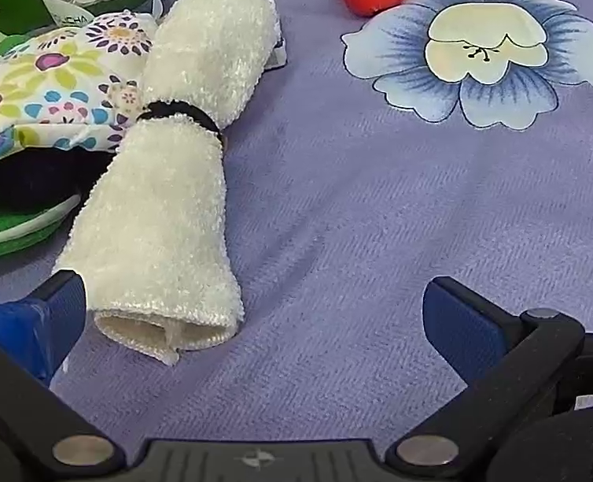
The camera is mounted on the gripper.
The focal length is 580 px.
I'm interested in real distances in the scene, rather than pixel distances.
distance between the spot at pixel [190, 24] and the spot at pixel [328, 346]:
0.140 m.
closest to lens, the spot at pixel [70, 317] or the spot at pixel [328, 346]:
The spot at pixel [70, 317].
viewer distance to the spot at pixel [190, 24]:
0.228 m.
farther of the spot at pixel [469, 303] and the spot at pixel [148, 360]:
The spot at pixel [148, 360].
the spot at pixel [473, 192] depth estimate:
0.223 m.
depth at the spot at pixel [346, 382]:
0.188 m.
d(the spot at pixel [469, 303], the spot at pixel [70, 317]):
0.085 m.
